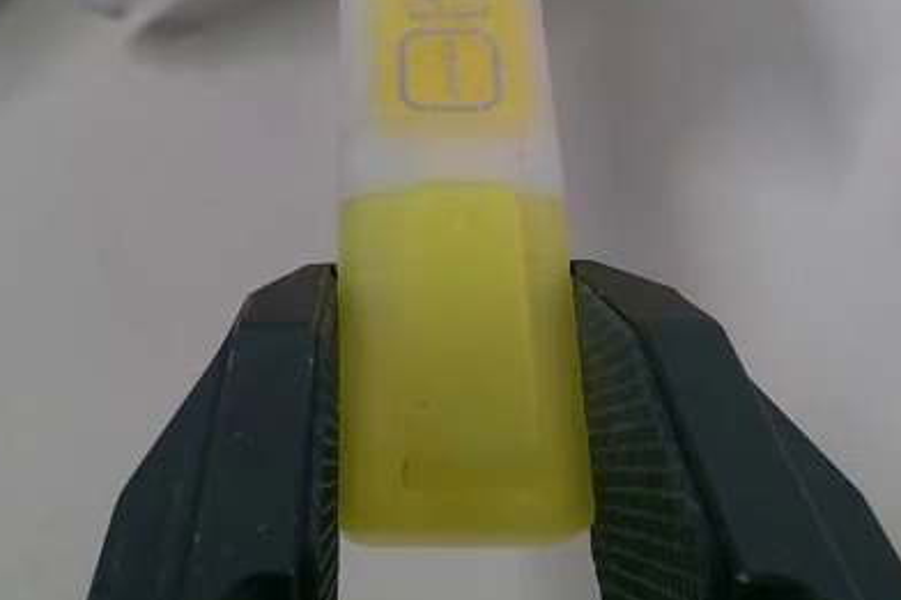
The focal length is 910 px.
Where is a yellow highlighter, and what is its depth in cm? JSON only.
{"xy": [456, 339], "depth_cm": 9.0}
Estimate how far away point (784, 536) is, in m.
0.060
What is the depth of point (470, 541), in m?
0.083
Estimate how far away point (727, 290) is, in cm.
18.0
